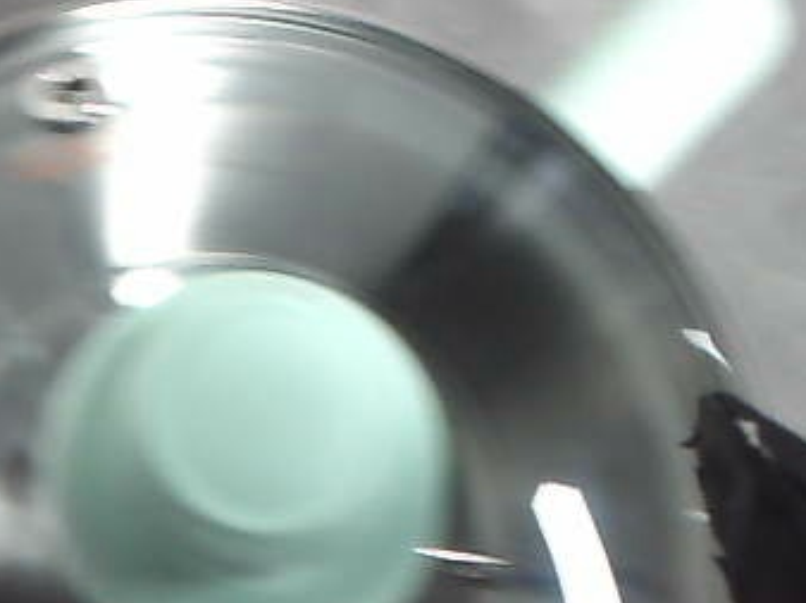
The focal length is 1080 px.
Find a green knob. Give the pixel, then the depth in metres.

(246,465), 0.114 m

